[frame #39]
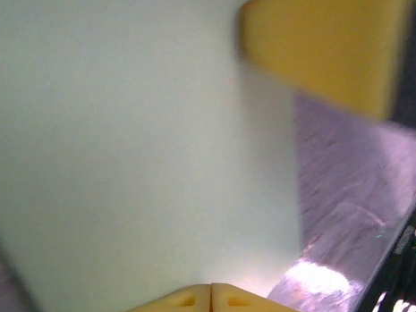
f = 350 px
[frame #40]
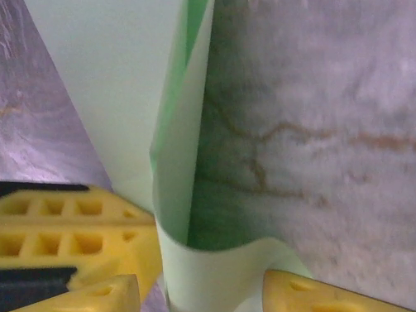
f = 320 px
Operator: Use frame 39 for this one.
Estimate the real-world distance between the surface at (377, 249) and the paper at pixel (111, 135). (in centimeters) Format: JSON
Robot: {"estimate_cm": 26.1}
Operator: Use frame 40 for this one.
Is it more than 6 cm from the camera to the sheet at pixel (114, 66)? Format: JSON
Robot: {"estimate": true}
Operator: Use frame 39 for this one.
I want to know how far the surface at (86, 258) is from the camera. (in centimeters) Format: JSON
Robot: {"estimate_cm": 7.1}
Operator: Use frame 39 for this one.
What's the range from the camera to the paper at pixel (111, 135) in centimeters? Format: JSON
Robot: {"estimate_cm": 7.0}
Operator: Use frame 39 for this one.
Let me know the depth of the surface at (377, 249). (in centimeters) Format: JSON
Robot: {"estimate_cm": 26.9}
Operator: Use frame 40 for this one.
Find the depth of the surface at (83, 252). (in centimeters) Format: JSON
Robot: {"estimate_cm": 10.9}
